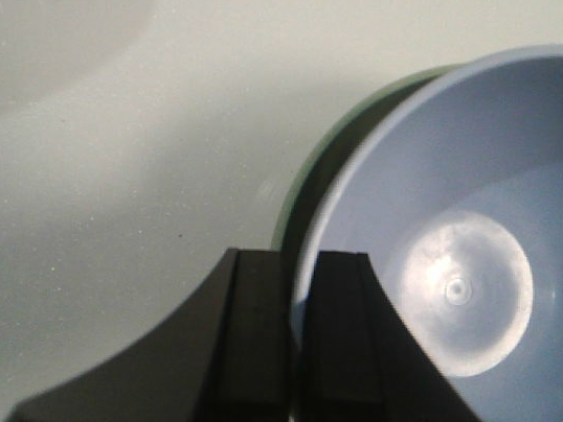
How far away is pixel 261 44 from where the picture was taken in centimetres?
20.2

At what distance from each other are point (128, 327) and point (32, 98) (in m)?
0.09

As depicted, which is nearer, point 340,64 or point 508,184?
point 508,184

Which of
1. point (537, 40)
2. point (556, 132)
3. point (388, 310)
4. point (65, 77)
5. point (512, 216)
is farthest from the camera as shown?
point (537, 40)

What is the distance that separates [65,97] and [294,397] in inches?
5.82

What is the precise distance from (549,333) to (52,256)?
17.0 cm

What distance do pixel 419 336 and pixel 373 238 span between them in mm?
37

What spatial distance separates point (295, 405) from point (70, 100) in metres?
0.15

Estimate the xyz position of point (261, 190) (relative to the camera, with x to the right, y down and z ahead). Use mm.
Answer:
(-8, -8, 199)

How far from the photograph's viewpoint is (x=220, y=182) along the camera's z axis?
0.645 feet

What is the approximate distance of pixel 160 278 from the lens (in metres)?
0.19

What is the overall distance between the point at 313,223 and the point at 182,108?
100mm

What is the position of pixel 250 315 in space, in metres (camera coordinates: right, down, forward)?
(-0.005, 0.018, 0.092)

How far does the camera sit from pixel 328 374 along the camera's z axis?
7.8cm

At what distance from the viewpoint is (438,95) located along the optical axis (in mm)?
127

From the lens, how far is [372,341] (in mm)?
86

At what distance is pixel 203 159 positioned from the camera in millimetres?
196

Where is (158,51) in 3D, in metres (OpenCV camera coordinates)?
(-0.047, -0.061, 0.196)

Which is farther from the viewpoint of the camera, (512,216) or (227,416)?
(512,216)

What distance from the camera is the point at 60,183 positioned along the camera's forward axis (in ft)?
0.62

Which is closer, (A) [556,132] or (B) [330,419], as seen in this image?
(B) [330,419]

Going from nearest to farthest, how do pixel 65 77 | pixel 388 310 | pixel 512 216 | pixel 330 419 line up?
pixel 330 419 → pixel 388 310 → pixel 512 216 → pixel 65 77

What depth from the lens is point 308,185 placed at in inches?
6.79
